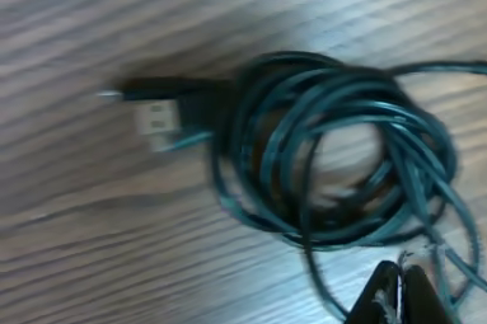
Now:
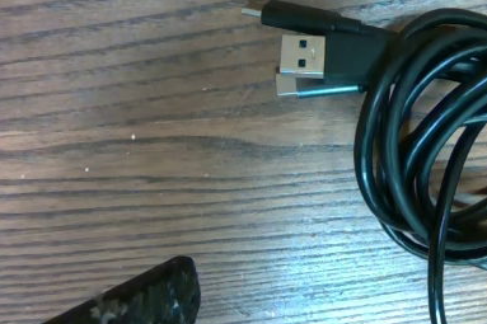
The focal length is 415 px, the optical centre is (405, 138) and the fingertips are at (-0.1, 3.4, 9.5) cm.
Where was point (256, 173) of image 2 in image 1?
[158, 218]
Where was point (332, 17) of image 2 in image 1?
[178, 81]
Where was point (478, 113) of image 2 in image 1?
[311, 129]
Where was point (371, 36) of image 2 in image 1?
[212, 88]
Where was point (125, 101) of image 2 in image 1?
[23, 188]
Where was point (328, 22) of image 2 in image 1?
[175, 86]
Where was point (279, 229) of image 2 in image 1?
[192, 259]
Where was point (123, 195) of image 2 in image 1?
[43, 266]
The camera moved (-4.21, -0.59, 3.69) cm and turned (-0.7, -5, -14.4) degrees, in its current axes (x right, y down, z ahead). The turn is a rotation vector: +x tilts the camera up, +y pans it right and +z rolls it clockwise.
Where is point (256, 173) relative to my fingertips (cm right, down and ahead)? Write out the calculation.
In image 1: (158, 218)
Lens distortion: small
Without the rotation = (158, 218) rotated by (0.7, 5, 14.4) degrees = (194, 153)
Parallax in x = 194 - 256 = -62 px
Pixels from centre = 194 - 405 = -211 px
Depth = (focal length × move right - pixels from centre × move ahead) / parallax = (415 × (-4.21) - (-211) × 3.69) / (-62) = (-1747.15 - (-778.59)) / (-62) = -968.56 / (-62) = 15.6 cm
Right of the camera = (x - centre x) × depth / focal length = (256 - 405) × 15.6 / 415 = -5.6 cm
Down from the camera = (y - centre y) × depth / focal length = (173 - 138) × 15.6 / 415 = 1.3 cm
From the fingertips = (right, down, depth) - fingertips = (-5.6, 1.3, 15.6) - (-0.1, 3.4, 9.5) = (-5.5, -2.1, 6.1) cm
Between the fingers? no
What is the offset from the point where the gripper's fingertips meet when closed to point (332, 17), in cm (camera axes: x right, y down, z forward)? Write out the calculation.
In image 1: (178, 81)
Lens distortion: small
Without the rotation = (178, 81) rotated by (0.7, 5, 14.4) degrees = (243, 30)
Parallax in x = 243 - 332 = -89 px
Pixels from centre = 243 - 405 = -162 px
Depth = (focal length × move right - pixels from centre × move ahead) / parallax = (415 × (-4.21) - (-162) × 3.69) / (-89) = (-1747.15 - (-597.78)) / (-89) = -1149.37 / (-89) = 12.9 cm
Right of the camera = (x - centre x) × depth / focal length = (332 - 405) × 12.9 / 415 = -2.3 cm
Down from the camera = (y - centre y) × depth / focal length = (17 - 138) × 12.9 / 415 = -3.8 cm
From the fingertips = (right, down, depth) - fingertips = (-2.3, -3.8, 12.9) - (-0.1, 3.4, 9.5) = (-2.2, -7.2, 3.4) cm
Between the fingers? no
